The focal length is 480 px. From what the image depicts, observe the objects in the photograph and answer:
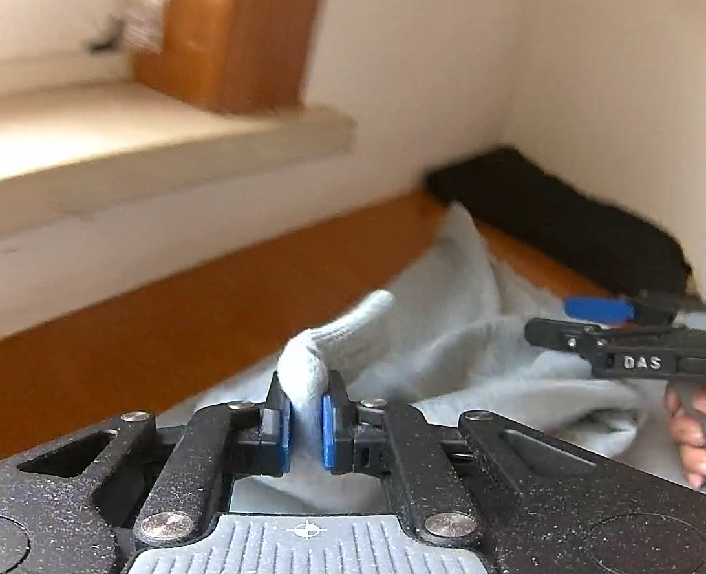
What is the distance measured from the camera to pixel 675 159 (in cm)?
64.3

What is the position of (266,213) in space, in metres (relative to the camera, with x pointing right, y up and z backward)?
(-0.067, 0.057, -0.369)

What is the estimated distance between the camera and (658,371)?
0.22 meters

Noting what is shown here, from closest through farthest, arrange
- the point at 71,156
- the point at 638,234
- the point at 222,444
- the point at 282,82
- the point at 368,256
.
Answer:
the point at 222,444
the point at 71,156
the point at 282,82
the point at 368,256
the point at 638,234

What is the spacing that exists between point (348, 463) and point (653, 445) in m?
0.28

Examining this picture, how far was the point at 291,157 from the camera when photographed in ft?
0.98

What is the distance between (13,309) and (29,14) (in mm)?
186

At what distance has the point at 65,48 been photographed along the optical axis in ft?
0.81

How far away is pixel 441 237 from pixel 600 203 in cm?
42.0

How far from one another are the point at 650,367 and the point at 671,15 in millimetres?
675

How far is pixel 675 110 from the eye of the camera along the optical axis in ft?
2.02

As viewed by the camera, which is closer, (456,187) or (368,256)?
(368,256)

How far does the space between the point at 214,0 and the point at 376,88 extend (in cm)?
21.0

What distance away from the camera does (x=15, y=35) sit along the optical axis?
21.3cm

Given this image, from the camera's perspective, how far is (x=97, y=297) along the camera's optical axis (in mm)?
266

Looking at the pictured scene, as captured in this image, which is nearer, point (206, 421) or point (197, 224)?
point (206, 421)

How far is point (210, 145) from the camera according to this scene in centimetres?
23.5

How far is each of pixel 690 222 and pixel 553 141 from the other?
28.3 cm

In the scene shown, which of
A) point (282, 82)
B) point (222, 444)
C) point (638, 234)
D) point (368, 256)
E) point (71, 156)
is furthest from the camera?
point (638, 234)

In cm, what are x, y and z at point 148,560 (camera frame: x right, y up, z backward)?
(-2.5, -3.5, -5.0)

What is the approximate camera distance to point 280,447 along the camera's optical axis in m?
0.09

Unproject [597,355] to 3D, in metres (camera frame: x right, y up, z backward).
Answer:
(0.134, -0.038, -0.236)

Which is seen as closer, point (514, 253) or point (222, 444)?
point (222, 444)
